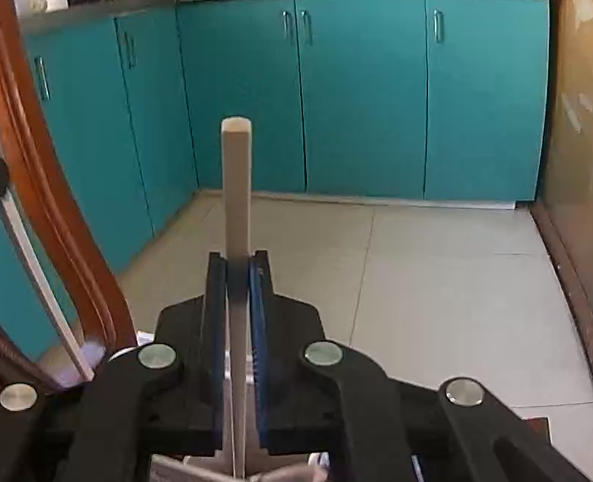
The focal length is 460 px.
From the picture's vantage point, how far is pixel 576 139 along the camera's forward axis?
109.9cm

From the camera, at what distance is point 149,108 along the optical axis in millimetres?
1296

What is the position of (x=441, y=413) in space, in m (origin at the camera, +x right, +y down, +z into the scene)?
(0.027, 0.032, 0.076)

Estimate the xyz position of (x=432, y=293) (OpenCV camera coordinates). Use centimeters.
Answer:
(36.9, 15.1, 120.3)

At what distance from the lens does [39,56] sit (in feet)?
2.637

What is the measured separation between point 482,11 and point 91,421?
145.6 cm

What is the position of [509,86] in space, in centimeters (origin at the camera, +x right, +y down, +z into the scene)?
(69.5, -45.8, 128.4)

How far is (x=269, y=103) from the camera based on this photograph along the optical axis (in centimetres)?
148.6

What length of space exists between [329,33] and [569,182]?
2.877 ft

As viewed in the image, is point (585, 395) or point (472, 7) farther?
point (472, 7)

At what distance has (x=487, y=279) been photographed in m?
1.228

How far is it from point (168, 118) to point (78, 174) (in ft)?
1.603

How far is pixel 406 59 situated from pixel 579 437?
1161 millimetres

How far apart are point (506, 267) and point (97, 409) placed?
1.364 meters

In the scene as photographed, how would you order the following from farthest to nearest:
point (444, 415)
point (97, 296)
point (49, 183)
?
point (97, 296)
point (49, 183)
point (444, 415)

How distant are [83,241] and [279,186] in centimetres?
132.7

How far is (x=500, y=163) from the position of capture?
142.6cm

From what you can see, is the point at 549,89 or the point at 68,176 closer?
the point at 68,176

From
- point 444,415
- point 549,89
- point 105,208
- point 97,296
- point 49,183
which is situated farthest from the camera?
point 549,89

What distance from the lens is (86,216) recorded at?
3.511ft

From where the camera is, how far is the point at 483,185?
1.483 m

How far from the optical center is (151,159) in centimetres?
134.8

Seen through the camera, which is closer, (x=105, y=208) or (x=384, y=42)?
(x=105, y=208)
